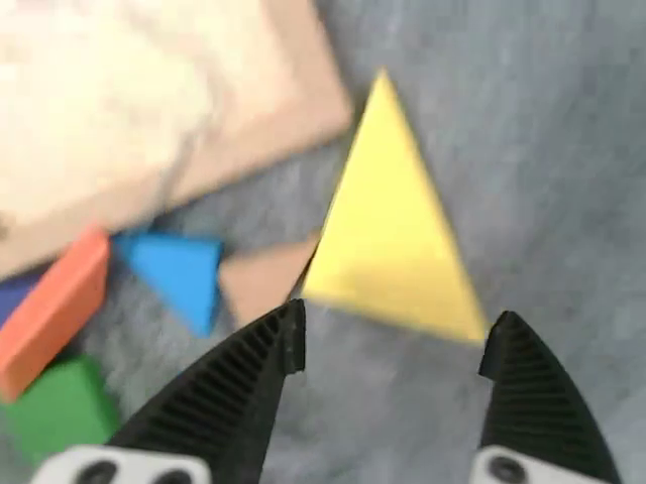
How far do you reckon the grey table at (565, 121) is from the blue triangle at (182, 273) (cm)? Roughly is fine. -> 13cm
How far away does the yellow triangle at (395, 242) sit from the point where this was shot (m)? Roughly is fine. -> 0.15m
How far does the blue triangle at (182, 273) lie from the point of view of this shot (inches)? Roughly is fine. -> 6in
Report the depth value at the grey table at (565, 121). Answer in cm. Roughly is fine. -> 14cm
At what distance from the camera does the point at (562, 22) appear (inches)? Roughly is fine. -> 5in
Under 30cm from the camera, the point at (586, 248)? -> Yep
